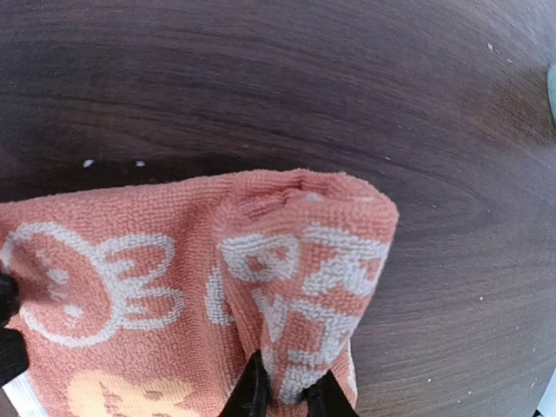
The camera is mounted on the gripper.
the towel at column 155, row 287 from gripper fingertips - 5cm
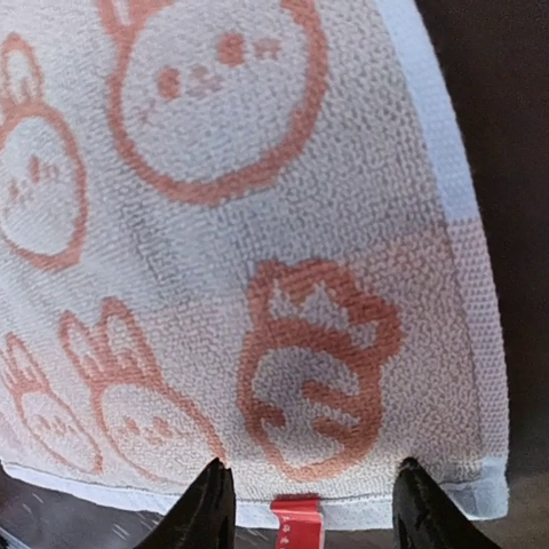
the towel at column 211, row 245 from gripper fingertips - 7cm
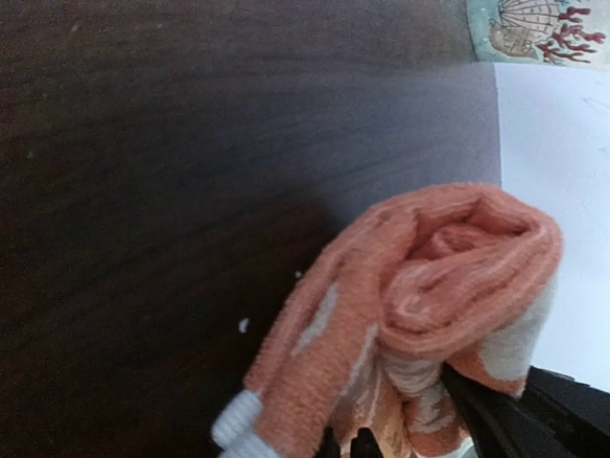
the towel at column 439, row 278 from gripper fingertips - 5cm
